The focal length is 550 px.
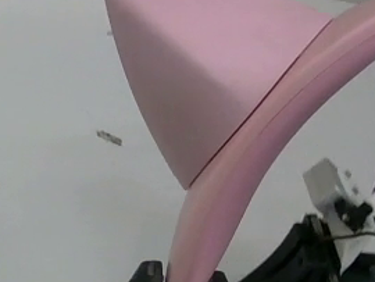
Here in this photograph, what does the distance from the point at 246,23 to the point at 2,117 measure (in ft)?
1.743

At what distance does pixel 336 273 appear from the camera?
40.8cm

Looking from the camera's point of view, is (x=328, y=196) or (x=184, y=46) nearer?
(x=184, y=46)

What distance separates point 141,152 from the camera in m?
0.652

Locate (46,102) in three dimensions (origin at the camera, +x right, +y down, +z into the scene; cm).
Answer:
(-16.1, -4.3, 64.3)

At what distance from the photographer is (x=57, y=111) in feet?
2.105

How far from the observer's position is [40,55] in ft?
2.229

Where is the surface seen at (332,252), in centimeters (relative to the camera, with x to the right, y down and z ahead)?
(11.4, 8.7, 41.7)

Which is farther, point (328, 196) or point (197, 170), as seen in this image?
point (328, 196)

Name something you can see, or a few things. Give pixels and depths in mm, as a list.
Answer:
- headband (228, 192): 119 mm
- pink cat ear (194, 60): 120 mm

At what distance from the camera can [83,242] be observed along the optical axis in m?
0.560

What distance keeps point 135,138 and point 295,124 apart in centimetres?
55.1

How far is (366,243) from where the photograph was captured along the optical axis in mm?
432

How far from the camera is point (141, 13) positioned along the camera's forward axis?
0.126 m

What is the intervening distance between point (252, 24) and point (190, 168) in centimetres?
3.5

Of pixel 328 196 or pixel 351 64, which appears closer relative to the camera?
pixel 351 64

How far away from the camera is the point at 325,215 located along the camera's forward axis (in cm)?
39.7
